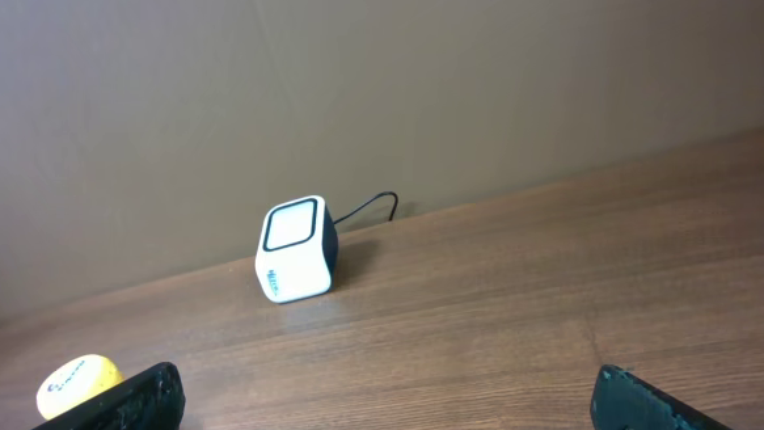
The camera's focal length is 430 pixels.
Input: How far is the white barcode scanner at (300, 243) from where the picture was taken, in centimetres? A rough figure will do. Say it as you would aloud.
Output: Fifty-one centimetres.
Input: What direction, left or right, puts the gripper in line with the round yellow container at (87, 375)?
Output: Left.
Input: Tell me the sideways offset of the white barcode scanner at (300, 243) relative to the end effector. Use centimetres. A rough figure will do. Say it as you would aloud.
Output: Eleven centimetres to the left.
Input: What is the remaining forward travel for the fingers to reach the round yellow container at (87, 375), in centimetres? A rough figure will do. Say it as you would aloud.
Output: Eighteen centimetres.
